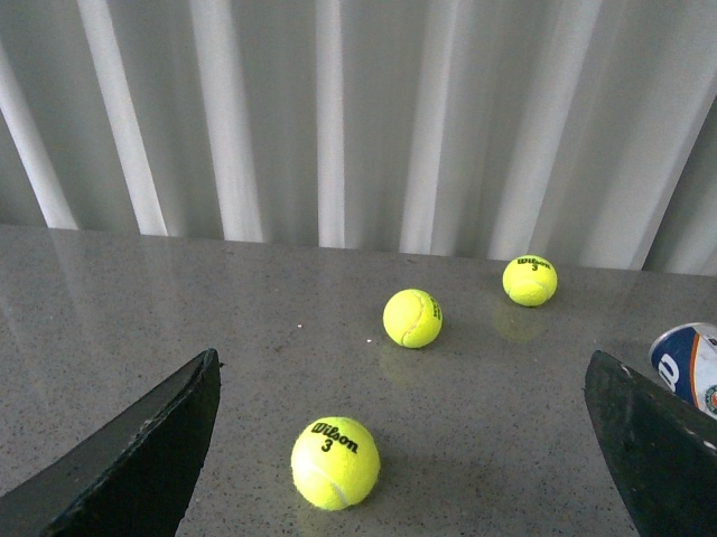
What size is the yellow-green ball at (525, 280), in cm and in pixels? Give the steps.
Physical span ≈ 6.8 cm
Edges: (503, 280), (557, 280)
Span in the image = 557 - 503 = 54 px
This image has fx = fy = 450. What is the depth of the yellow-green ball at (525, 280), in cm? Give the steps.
Distance from the camera = focal length · physical span / span in the image = 450 · 6.8 / 54 = 56.7 cm
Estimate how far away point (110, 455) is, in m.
0.066
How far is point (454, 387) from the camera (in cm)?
47.0
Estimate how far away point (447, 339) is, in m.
0.540
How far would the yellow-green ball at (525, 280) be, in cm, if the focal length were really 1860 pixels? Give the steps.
Distance from the camera = focal length · physical span / span in the image = 1860 · 6.8 / 54 = 234.2 cm
